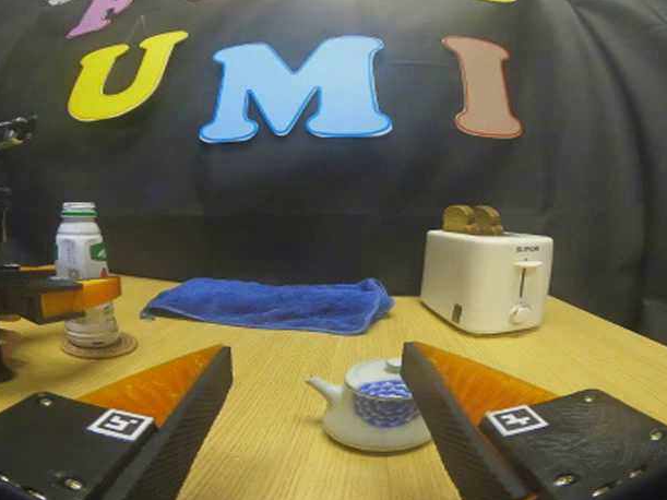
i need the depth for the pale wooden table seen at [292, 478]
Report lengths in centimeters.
About 16.6 cm
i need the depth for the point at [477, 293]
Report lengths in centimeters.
About 41.5 cm
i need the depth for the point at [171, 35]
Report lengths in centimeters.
About 63.4 cm
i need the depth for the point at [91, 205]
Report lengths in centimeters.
About 29.2 cm
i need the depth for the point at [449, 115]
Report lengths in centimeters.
About 60.1 cm
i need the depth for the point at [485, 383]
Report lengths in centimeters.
About 10.8 cm
